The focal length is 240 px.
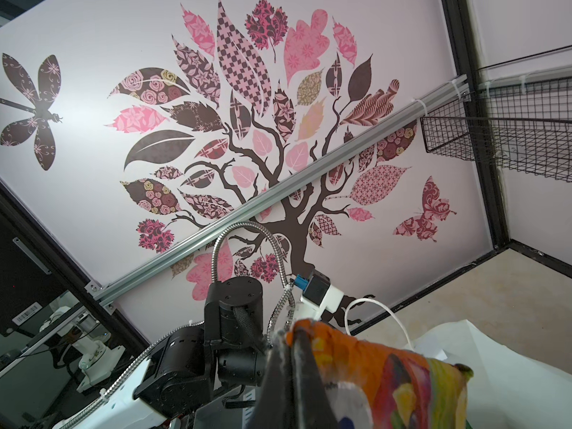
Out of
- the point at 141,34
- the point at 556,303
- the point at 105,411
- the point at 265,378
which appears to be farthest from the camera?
the point at 556,303

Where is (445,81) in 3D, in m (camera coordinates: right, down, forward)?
(0.382, -0.299, 0.554)

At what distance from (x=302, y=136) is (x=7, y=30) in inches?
22.95

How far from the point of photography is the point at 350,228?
0.655 m

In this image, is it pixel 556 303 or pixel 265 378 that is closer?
pixel 265 378

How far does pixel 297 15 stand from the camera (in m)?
0.482

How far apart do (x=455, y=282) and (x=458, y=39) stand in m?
0.560

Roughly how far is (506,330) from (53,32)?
1.064 m

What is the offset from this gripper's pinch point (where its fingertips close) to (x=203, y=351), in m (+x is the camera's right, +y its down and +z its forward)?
(-0.106, 0.118, 0.221)

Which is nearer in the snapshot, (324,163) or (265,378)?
(265,378)

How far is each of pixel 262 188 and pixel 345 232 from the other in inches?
9.98

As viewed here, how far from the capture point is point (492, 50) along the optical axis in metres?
0.482

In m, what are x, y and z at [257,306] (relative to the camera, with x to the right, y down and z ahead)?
(-0.034, 0.104, 0.298)

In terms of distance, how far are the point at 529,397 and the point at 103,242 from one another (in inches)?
31.54

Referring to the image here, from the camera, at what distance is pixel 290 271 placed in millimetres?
676

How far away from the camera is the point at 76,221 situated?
56.3 cm

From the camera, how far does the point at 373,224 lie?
659 millimetres

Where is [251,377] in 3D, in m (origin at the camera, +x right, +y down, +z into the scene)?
(-0.043, 0.189, 0.308)

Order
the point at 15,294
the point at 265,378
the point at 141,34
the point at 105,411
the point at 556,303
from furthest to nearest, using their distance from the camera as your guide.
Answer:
the point at 15,294
the point at 556,303
the point at 141,34
the point at 105,411
the point at 265,378

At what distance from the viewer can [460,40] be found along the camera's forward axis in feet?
1.659

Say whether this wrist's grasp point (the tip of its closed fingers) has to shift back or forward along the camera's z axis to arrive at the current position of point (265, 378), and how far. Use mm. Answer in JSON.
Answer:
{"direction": "back", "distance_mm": 25}

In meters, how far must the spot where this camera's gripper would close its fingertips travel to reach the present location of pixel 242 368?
0.257

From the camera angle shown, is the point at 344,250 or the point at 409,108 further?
the point at 344,250

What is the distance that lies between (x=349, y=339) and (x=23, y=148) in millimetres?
720

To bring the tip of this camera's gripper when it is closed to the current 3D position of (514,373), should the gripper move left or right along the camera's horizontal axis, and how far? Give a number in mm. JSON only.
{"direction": "right", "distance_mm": 276}

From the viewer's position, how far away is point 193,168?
0.556 m

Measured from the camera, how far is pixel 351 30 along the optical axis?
0.500 meters
